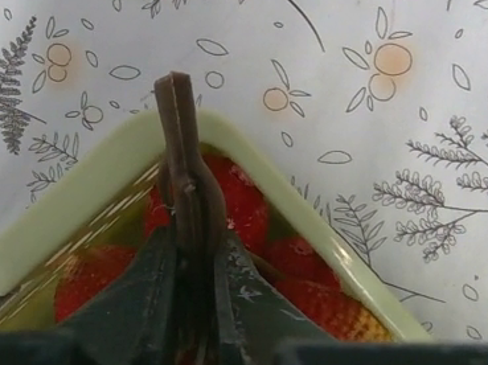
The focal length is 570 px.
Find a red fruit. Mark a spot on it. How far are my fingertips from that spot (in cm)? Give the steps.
Where the fingertips would meet: pixel (195, 240), depth ≈ 14.9 cm
Red fruit: pixel (101, 262), depth ≈ 15.1 cm
Ahead = object depth - fingertip depth = 15.1 - 14.9 = 0.2 cm
Right of the fingertips ≈ -2.5 cm
Down from the fingertips ≈ 0.6 cm
Distance = √(ahead² + right² + down²) = √(0.2² + (-2.5)² + 0.6²) = 2.6 cm
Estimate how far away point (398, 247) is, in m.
0.20
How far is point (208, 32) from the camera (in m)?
0.20
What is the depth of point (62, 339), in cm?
3.4
